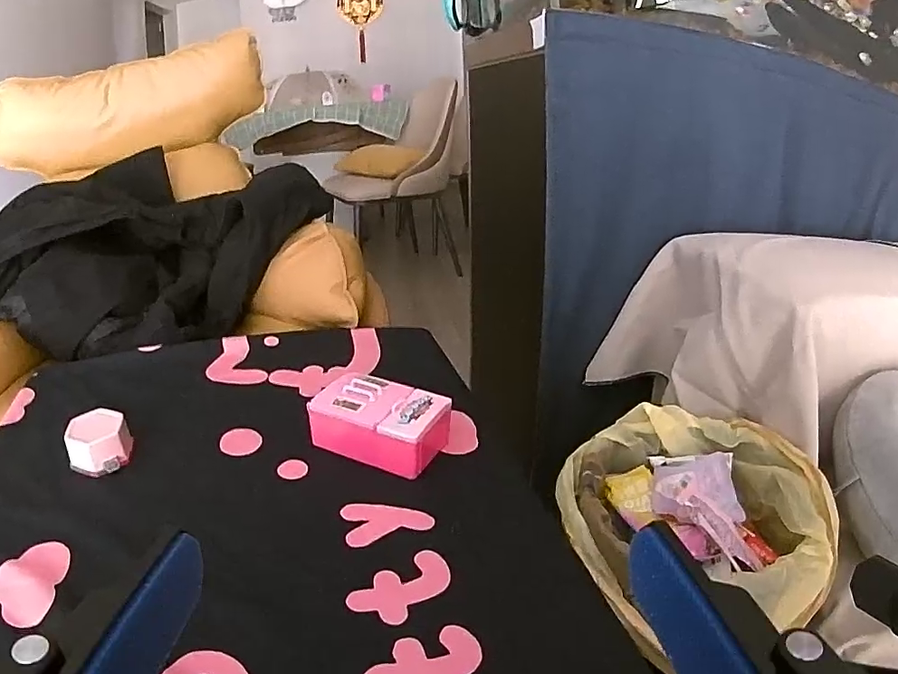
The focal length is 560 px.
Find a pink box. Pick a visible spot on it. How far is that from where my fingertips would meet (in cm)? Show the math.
Where the fingertips would meet: pixel (411, 530), depth ≈ 13.1 cm
Pink box: pixel (385, 425), depth ≈ 45.8 cm
Forward = object depth - fingertip depth = 45.8 - 13.1 = 32.7 cm
Right of the fingertips ≈ -2.2 cm
Down from the fingertips ≈ -0.2 cm
Distance = √(forward² + right² + down²) = √(32.7² + (-2.2)² + (-0.2)²) = 32.8 cm
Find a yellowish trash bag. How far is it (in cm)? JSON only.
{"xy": [782, 491], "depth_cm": 39.5}
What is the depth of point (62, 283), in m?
0.66
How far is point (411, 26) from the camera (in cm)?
379.9
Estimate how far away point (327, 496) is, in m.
0.44
